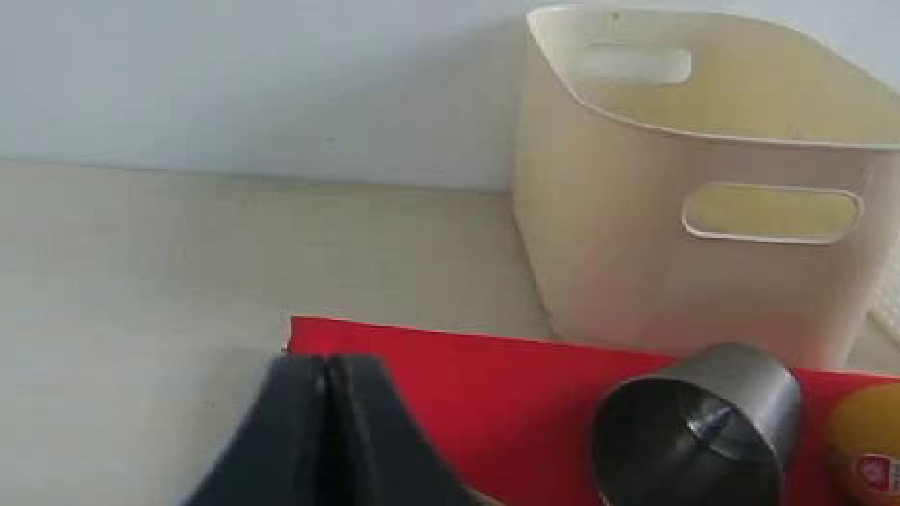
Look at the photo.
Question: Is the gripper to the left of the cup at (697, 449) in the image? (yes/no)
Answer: Yes

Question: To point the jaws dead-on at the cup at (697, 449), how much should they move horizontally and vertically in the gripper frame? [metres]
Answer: right by 0.162, then down by 0.185

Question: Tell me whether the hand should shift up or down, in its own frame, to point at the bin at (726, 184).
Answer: down

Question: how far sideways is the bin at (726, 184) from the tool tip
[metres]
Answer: right by 0.182

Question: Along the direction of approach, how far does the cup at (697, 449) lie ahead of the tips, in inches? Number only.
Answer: 9.5

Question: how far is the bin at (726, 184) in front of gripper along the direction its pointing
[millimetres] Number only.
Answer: 299

